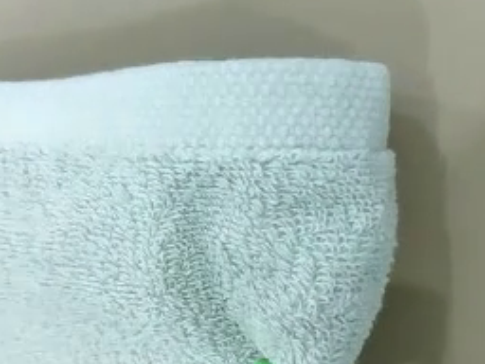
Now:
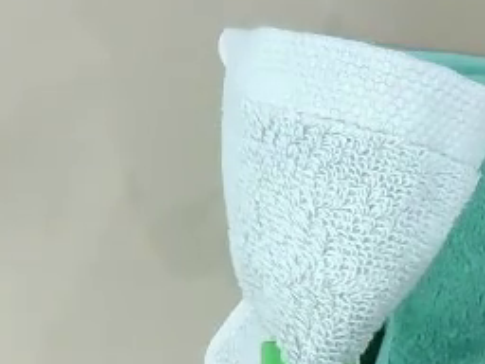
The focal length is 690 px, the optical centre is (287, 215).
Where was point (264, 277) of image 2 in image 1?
moved
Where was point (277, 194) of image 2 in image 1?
moved
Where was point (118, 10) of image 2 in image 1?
out of view
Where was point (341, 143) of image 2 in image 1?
moved
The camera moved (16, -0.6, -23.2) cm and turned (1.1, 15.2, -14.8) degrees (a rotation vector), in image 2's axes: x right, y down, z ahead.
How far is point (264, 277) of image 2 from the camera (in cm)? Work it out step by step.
In image 1: it moved, so can't triangulate
Depth by eye ≈ 13.6 cm
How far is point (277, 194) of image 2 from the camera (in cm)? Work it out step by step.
In image 1: it moved, so can't triangulate
Depth by eye ≈ 13.3 cm
